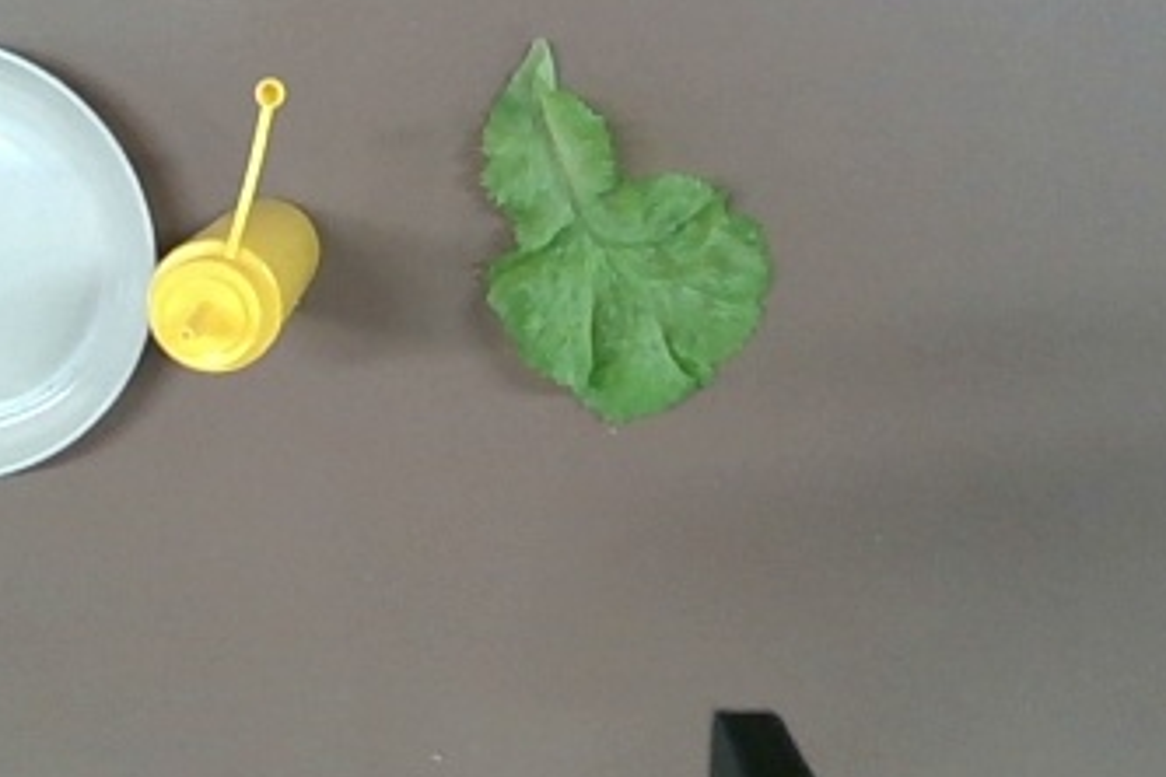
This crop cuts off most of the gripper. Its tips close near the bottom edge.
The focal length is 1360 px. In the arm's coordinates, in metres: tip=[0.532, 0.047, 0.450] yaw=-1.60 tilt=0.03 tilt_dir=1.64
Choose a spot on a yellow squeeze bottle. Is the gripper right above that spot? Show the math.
Yellow squeeze bottle: pixel (222, 295)
Spot straight below the gripper: (415, 263)
Error right in the image ≈ -0.061 m
Error up in the image ≈ 0.009 m (measured in the arm's xy plane; from this camera angle, the point appears below the landing spot)
Image right, in the arm's axes = (cos(yaw), sin(yaw)) = (cos(-1.60), sin(-1.60)) = (-0.029, -1.000)
Image up, in the arm's axes = (-sin(yaw), cos(yaw)) = (1.000, -0.029)
Move = error right * image right + error up * image up = -0.061 * (-0.029, -1.000) + 0.009 * (1.000, -0.029) = (0.011, 0.061) m
Target = tip + move = (0.532, 0.047) + (0.011, 0.061) = (0.543, 0.108) m
Distance to move = sqrt(0.011^2 + 0.061^2) = 0.062 m
Lined up (within 0.02 m)? 0.062 >= 0.02, so no
